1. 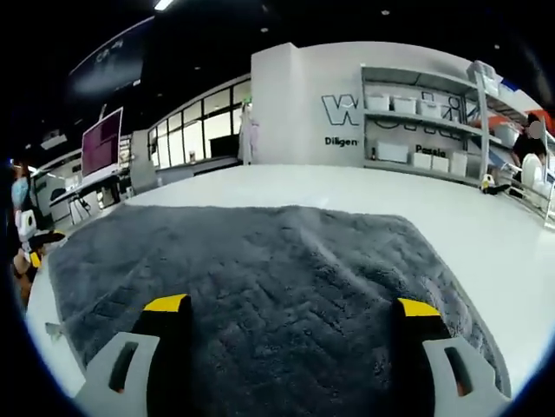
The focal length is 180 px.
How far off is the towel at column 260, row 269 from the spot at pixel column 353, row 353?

4 inches

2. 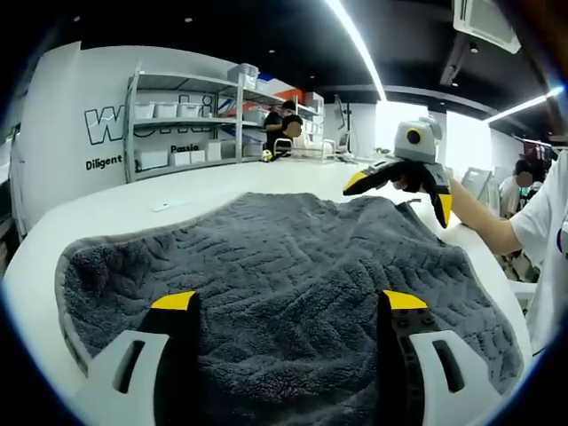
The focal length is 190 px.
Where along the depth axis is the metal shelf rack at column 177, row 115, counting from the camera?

72 inches

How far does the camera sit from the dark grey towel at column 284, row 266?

6 inches

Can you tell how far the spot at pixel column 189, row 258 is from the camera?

6 inches

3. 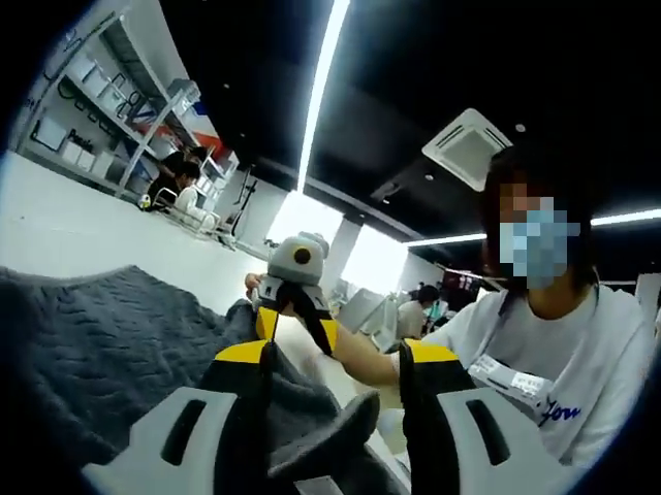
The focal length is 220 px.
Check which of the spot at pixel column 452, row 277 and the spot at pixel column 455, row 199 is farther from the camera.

the spot at pixel column 455, row 199

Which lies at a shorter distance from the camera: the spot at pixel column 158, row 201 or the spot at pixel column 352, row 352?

the spot at pixel column 352, row 352

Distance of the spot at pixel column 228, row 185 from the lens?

210 inches

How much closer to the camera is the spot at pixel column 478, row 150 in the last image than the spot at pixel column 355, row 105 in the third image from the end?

20 inches

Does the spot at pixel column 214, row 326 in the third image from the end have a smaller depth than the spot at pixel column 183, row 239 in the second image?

yes

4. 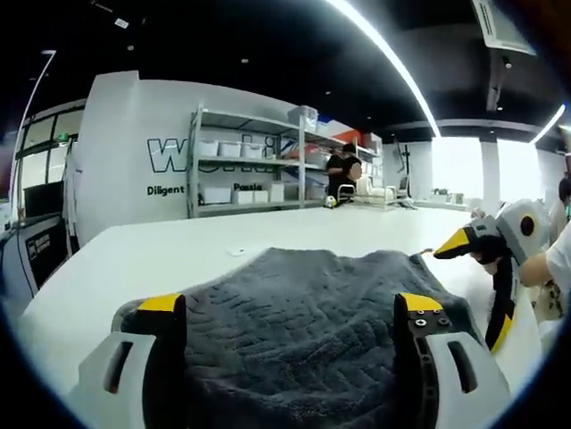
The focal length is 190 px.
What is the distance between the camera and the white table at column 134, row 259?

12 inches

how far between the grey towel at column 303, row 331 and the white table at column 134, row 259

16 inches

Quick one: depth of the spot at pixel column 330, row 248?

18 inches

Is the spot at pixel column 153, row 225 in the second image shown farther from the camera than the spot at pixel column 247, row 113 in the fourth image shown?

no

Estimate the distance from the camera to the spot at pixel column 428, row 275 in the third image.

231 inches

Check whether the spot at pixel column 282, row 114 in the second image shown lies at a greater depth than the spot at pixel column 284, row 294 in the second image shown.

yes

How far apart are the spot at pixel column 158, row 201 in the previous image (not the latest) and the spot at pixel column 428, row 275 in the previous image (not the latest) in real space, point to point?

247 inches

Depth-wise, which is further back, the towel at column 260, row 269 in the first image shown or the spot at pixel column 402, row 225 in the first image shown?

the spot at pixel column 402, row 225 in the first image shown

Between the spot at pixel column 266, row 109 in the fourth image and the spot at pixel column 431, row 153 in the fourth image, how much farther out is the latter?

56 inches

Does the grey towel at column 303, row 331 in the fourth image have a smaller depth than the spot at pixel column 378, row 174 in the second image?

yes

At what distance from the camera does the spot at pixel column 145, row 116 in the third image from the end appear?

57 inches

